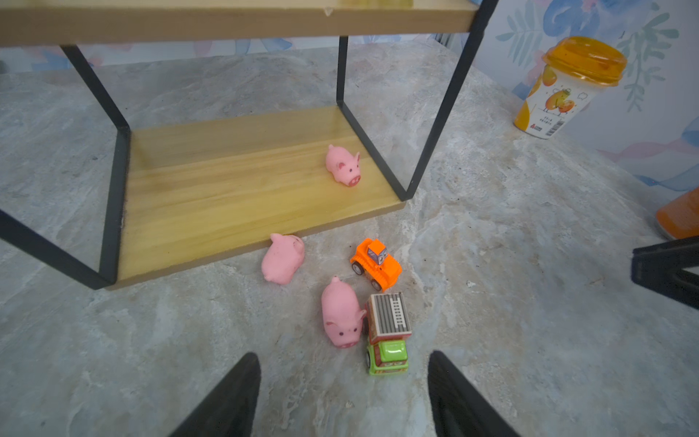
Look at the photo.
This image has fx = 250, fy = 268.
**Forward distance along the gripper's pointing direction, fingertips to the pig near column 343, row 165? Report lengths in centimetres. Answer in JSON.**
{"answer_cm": 20.4}

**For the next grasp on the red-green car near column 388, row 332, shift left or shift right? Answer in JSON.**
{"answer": "right"}

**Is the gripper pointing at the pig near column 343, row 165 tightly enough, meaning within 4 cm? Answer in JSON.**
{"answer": true}

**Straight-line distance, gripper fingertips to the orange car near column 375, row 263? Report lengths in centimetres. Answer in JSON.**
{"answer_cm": 13.1}

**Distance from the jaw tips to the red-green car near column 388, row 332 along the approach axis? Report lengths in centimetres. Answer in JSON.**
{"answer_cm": 6.2}

